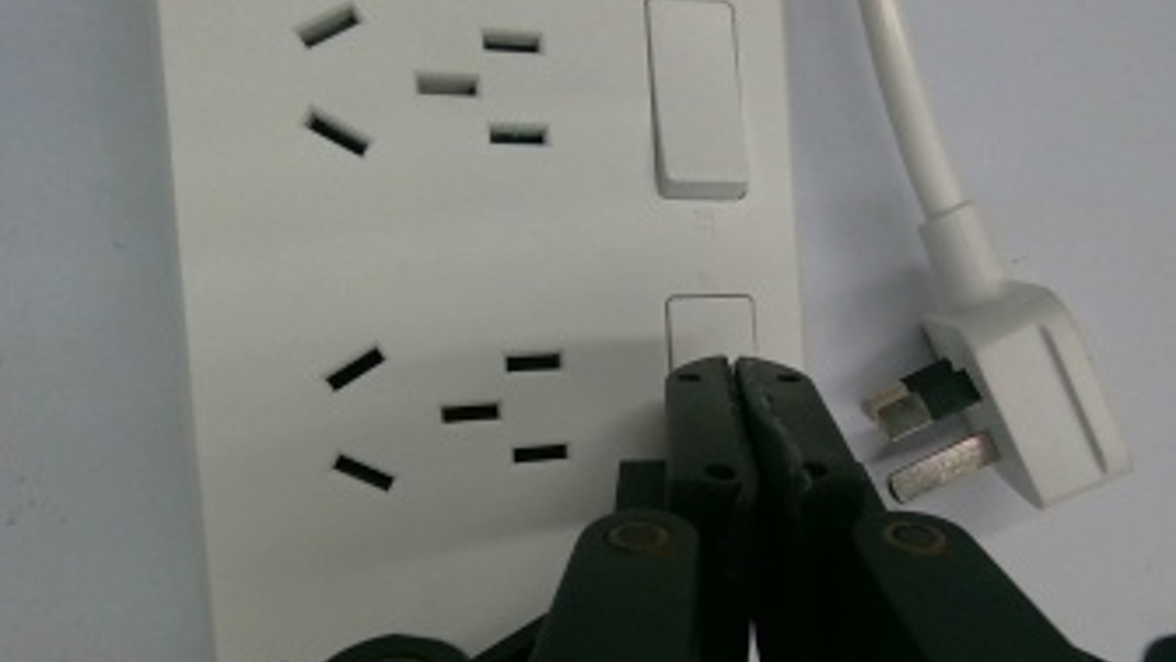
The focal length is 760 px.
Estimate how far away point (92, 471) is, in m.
0.110
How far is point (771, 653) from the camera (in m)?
0.081
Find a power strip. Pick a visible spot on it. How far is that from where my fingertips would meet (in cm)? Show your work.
Where the fingertips would meet: at (747, 430), depth ≈ 11.2 cm
Power strip: at (484, 180), depth ≈ 10.3 cm
Ahead = object depth - fingertip depth = 10.3 - 11.2 = -0.9 cm
Right of the fingertips ≈ -3.6 cm
Down from the fingertips ≈ -3.4 cm
Straight-line distance = √(ahead² + right² + down²) = √((-0.9)² + (-3.6)² + (-3.4)²) = 5.0 cm
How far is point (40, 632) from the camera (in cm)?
10.8
